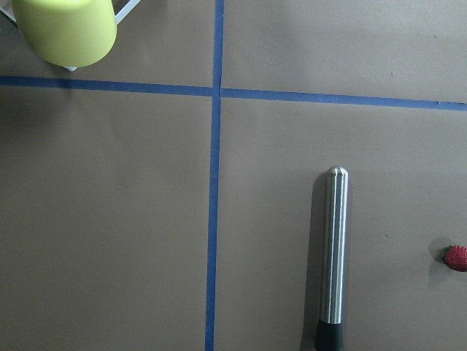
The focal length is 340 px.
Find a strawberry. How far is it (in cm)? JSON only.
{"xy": [454, 257], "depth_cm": 39.1}
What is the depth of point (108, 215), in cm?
36.3
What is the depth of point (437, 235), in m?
0.409
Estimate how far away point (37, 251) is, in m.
0.355
